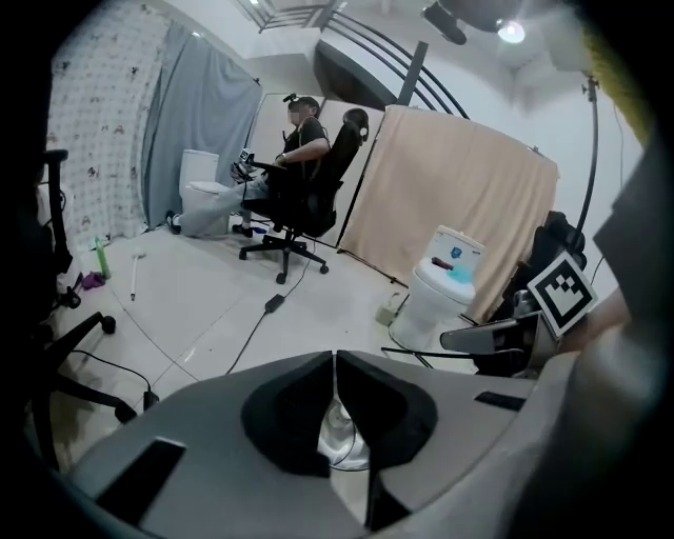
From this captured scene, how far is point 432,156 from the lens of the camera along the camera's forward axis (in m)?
1.103

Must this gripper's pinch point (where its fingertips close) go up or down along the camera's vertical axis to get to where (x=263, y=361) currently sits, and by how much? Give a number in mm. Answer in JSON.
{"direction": "down", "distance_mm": 273}

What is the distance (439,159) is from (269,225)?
183.8 cm

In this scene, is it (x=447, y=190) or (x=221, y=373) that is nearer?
(x=221, y=373)

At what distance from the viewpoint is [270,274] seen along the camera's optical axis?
96.1 centimetres

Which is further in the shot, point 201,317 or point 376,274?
point 376,274

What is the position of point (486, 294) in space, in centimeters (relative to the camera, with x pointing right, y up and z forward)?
(136.6, -22.2, 115.8)

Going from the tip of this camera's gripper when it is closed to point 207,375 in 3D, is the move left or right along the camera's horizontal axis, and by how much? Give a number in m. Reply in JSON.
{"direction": "left", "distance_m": 0.423}

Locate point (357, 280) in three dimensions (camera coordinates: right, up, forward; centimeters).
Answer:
(15.5, -8.4, 128.8)

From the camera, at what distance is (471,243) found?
80.1 cm

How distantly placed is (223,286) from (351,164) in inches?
62.60

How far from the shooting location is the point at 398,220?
4.586ft

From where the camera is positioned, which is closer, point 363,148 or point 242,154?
point 242,154

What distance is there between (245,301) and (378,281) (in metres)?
1.071

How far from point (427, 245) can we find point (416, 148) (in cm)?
89.8

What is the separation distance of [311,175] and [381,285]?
1013 mm

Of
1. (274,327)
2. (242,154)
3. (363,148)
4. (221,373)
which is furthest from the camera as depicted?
(363,148)

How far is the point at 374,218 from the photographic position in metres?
1.505

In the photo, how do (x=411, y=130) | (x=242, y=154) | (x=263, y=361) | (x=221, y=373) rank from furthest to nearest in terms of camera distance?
(x=411, y=130) → (x=242, y=154) → (x=263, y=361) → (x=221, y=373)

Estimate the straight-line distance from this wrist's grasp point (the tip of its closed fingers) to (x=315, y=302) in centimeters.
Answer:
79.5

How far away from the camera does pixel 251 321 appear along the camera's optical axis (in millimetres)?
618

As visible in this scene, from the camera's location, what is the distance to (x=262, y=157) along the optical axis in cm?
155.7

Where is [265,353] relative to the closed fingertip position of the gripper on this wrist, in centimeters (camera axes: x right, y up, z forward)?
(-27.8, -25.6, 41.6)

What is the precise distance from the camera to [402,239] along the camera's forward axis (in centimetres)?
142.4

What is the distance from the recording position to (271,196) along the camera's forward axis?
0.792m

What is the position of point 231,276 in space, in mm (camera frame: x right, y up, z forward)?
(-610, -34, 807)

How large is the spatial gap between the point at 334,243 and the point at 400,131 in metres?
1.353
